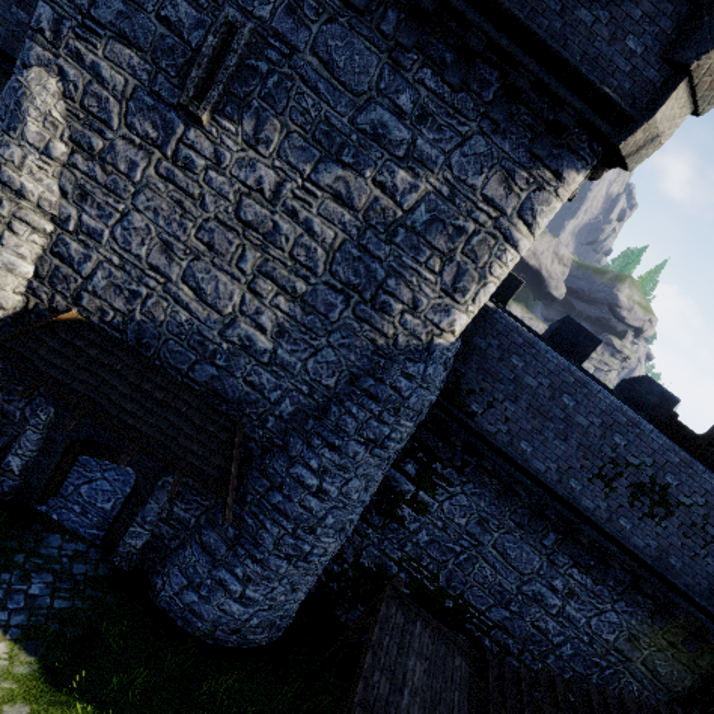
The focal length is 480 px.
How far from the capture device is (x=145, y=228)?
32.9 feet

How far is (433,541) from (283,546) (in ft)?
14.7

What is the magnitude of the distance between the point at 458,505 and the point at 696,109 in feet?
32.3

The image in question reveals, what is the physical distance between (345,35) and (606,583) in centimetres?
1374

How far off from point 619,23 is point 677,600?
1237cm

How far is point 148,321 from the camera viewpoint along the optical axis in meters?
10.6

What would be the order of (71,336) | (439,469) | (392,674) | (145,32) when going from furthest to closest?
(439,469)
(71,336)
(392,674)
(145,32)

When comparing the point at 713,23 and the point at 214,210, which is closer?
the point at 713,23

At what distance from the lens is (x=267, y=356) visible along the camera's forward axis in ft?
34.4

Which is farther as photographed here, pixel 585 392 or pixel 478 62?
pixel 585 392

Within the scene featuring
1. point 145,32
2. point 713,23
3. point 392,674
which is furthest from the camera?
point 392,674

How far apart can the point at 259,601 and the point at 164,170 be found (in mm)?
9604

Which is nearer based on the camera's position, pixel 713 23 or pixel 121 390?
pixel 713 23

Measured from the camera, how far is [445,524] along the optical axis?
1287 cm

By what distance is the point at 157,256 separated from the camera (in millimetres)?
10168

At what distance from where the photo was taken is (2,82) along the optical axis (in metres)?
12.7

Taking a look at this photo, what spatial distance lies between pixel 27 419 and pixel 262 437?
559 centimetres

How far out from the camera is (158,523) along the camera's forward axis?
12.0 meters

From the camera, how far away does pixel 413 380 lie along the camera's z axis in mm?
10073

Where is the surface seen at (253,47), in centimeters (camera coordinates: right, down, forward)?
(-182, -545, 897)

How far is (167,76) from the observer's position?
9254 millimetres

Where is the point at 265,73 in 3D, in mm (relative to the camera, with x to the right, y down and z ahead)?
(-1624, -5069, 9058)

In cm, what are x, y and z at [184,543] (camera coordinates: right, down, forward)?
(-429, 468, 1194)
